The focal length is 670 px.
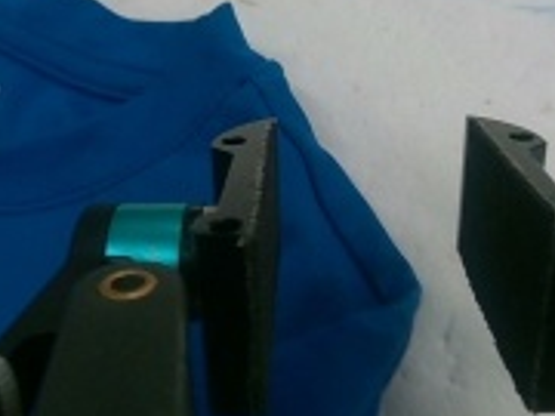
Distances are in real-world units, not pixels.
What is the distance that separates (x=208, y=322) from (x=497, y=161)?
4.7 cm

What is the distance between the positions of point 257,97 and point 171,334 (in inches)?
3.15

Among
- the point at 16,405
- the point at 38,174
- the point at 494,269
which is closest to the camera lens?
the point at 16,405

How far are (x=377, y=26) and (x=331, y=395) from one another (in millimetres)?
89

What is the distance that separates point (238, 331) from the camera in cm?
8.0

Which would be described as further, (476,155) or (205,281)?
(476,155)

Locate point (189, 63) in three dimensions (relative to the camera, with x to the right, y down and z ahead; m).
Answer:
(-0.019, -0.032, 0.147)

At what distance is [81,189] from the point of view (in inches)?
5.63

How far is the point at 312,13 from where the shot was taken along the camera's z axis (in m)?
0.17

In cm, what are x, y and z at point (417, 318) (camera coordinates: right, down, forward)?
(2.7, 2.1, 12.7)

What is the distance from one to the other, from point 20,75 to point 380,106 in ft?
0.28

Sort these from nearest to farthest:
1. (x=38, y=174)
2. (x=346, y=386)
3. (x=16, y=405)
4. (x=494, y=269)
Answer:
(x=16, y=405) → (x=494, y=269) → (x=346, y=386) → (x=38, y=174)

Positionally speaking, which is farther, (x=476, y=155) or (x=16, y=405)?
(x=476, y=155)

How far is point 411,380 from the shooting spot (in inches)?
4.82

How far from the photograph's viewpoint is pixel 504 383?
11.9 cm

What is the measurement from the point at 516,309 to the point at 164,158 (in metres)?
0.08

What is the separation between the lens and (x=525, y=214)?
0.281 ft

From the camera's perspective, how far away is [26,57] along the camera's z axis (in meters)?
0.17

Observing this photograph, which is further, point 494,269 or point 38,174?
point 38,174

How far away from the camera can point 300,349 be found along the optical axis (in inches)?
4.77

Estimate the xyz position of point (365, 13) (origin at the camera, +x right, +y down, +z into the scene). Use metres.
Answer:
(0.022, -0.048, 0.163)

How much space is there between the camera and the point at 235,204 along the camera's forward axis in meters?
0.08
